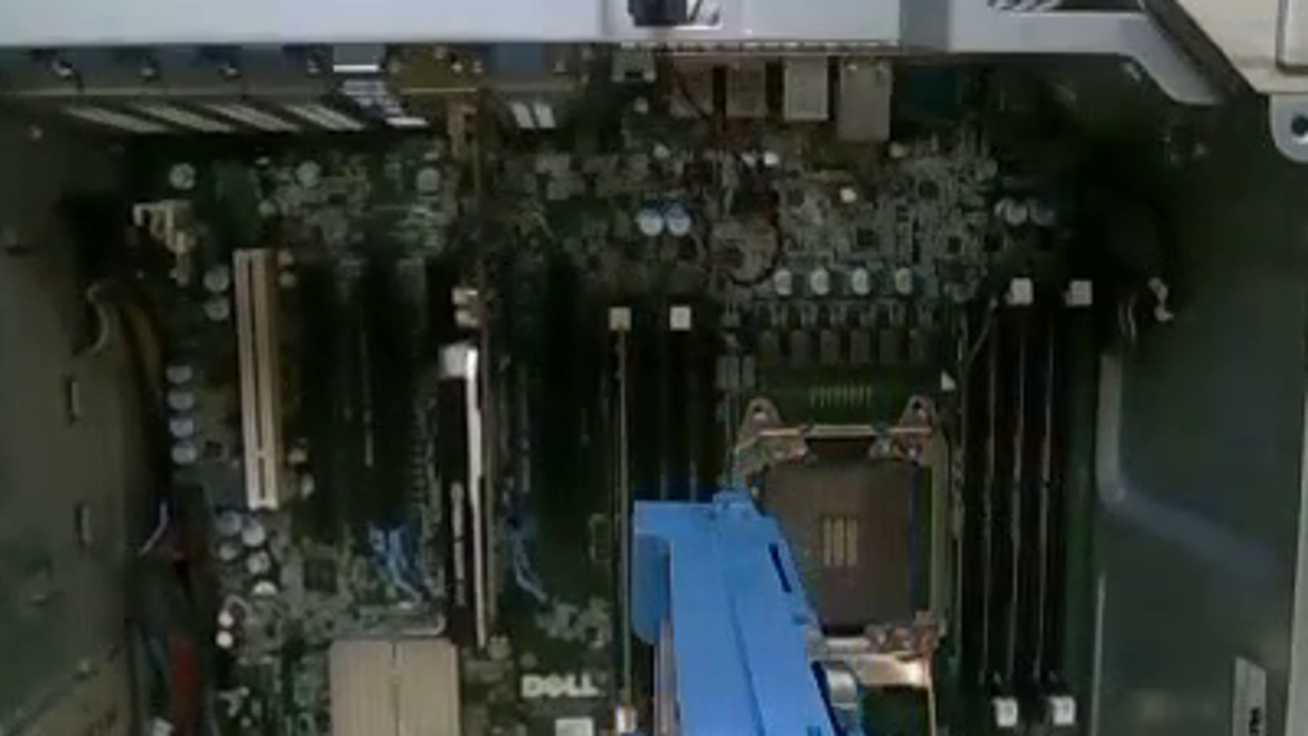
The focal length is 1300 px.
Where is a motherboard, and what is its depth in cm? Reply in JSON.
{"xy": [485, 322], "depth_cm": 38.0}
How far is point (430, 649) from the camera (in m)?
0.463
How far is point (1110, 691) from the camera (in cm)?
46.6
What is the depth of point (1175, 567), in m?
0.414
